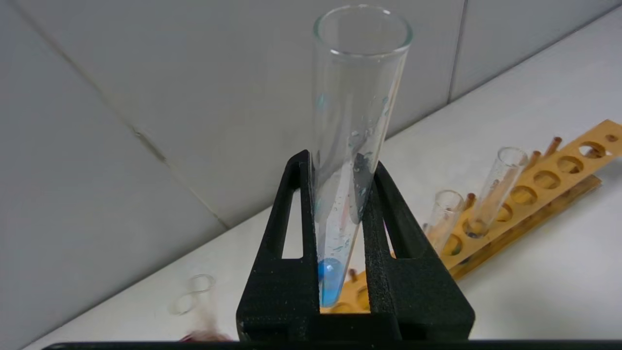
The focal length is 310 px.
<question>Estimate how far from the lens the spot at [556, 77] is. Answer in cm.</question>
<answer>About 48.4 centimetres</answer>
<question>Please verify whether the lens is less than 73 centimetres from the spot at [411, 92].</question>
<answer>Yes</answer>
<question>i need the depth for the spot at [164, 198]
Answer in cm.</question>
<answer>About 37.3 centimetres</answer>
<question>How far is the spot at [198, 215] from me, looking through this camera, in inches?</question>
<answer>About 16.5 inches</answer>
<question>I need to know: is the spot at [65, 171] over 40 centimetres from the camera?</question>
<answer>No</answer>
